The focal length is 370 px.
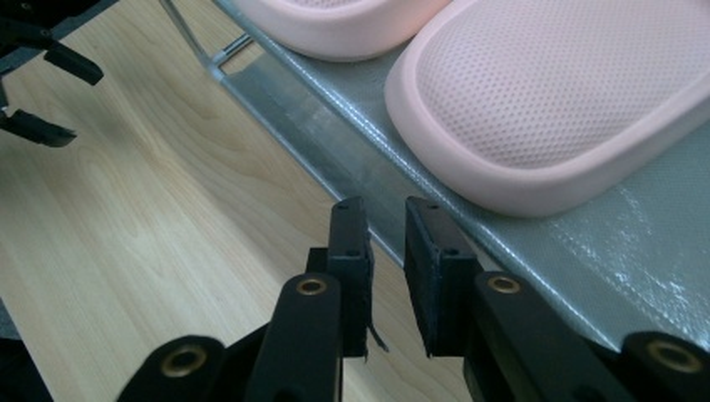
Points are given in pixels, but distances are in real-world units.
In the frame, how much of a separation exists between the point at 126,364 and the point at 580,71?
0.374 m

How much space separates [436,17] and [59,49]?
1.113 feet

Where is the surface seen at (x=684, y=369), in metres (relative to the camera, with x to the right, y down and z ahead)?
(0.047, 0.024, 0.052)

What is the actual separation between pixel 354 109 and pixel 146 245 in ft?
0.935

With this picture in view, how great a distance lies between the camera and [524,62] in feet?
0.421

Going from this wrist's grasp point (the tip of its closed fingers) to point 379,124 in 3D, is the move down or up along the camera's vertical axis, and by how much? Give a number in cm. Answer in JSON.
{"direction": "up", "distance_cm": 3.6}

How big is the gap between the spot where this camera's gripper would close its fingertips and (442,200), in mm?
21

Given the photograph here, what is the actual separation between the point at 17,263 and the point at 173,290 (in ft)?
0.527

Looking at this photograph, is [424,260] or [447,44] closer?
[424,260]

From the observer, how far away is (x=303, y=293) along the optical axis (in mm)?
68

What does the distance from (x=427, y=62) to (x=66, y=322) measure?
1.233 feet

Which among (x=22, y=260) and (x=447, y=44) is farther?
(x=22, y=260)

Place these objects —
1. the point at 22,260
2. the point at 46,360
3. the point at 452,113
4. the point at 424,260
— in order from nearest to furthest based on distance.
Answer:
the point at 424,260 → the point at 452,113 → the point at 46,360 → the point at 22,260

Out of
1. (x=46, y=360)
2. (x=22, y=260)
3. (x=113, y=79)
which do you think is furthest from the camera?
(x=113, y=79)

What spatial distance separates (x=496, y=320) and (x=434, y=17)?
0.124 metres

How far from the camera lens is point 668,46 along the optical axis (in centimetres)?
12.9

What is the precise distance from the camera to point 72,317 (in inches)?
12.69

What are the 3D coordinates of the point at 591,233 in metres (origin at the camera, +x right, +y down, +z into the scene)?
(0.084, 0.012, 0.127)

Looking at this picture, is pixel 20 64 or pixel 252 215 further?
pixel 20 64

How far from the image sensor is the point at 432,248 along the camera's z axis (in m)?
0.079

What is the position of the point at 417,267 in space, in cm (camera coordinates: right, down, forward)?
(1.6, 1.6, 9.0)

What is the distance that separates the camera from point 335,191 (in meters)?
0.336

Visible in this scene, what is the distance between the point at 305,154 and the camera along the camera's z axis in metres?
0.351

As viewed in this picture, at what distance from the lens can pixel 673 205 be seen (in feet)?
0.409

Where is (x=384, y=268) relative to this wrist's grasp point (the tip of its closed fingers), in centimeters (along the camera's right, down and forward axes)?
(1.7, 5.2, 20.2)

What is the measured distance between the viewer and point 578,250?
0.125 metres

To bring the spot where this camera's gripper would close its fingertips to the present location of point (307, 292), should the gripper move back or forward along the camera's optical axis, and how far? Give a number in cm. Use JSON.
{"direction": "back", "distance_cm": 4.3}
